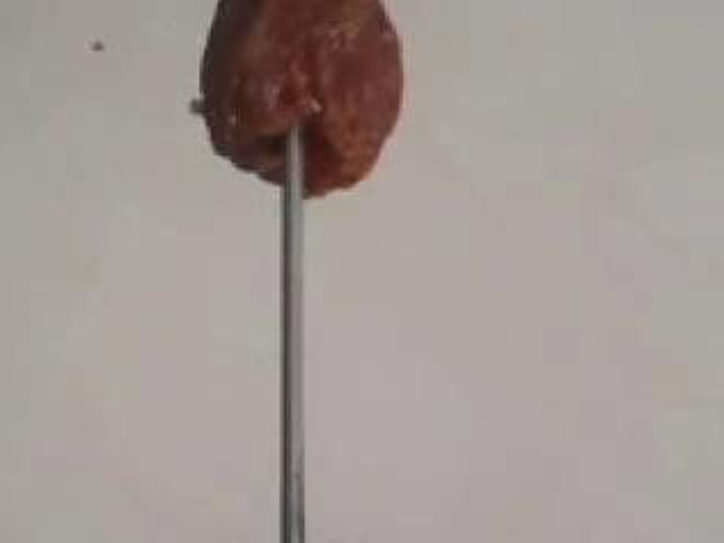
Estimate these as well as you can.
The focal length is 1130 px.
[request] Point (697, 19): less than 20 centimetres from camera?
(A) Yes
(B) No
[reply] B
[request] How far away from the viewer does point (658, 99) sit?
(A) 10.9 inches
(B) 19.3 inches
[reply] A
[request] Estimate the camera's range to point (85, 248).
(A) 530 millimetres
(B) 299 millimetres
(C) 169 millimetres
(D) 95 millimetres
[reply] B
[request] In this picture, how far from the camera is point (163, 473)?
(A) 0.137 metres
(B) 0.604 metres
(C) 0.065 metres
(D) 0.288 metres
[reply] D
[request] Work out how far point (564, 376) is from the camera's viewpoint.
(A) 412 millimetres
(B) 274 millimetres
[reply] B
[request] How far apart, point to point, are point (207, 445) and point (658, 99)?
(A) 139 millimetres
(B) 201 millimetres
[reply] A
